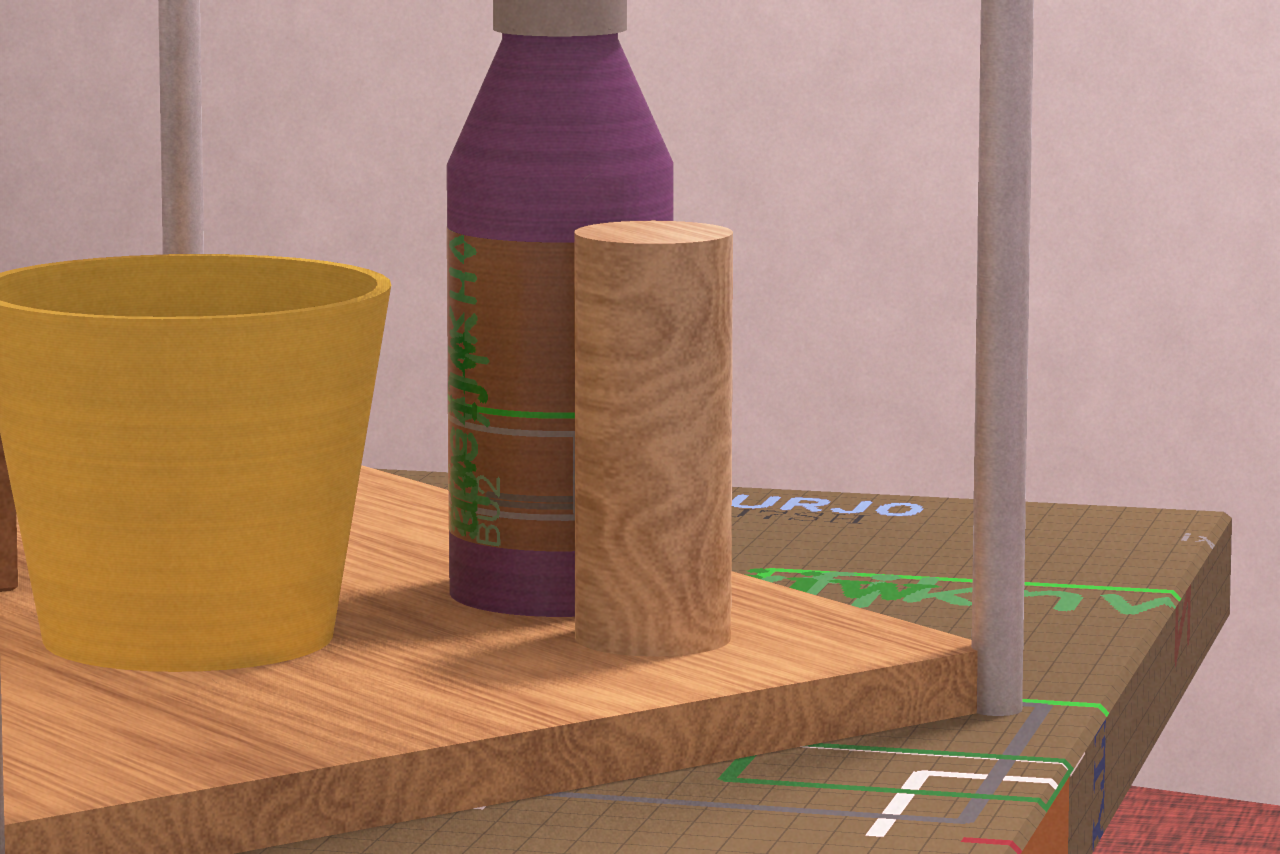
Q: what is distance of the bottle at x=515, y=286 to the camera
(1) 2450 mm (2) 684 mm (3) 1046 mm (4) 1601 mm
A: 3
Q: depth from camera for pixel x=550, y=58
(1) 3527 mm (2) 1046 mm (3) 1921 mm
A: 2
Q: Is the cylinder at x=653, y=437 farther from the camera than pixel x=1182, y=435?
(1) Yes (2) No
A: 2
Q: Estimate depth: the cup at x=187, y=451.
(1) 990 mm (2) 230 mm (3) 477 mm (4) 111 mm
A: 1
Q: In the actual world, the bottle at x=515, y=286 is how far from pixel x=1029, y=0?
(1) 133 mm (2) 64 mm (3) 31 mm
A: 1
